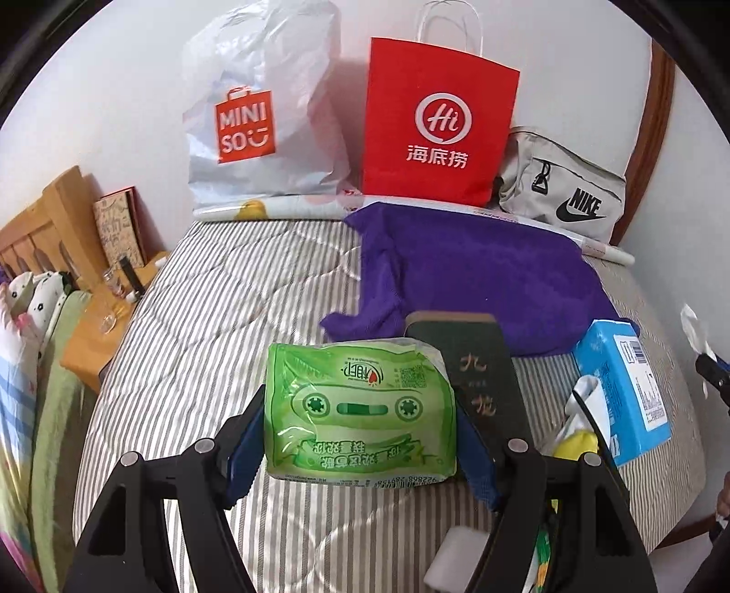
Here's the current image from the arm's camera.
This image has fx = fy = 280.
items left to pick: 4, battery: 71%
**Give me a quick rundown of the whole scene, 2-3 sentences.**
A gripper is holding a green plastic-wrapped pack above a bed with a striped cover. On the bed are a purple cloth, a dark box with Chinese characters, a blue box and some white crumpled tissue. Along the back are a white MINISO bag, a red paper bag and a white Nike bag, with a wooden headboard and small table off to the left.

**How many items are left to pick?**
4 items

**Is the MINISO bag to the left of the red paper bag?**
Yes, it's on the left.

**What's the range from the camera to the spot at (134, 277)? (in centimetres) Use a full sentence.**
From where the picture was taken, the spot at (134, 277) is about 47.1 centimeters away.

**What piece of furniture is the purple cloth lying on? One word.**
Bed

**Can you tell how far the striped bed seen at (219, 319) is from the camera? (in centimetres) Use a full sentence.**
The depth of the striped bed seen at (219, 319) is 26.6 centimeters.

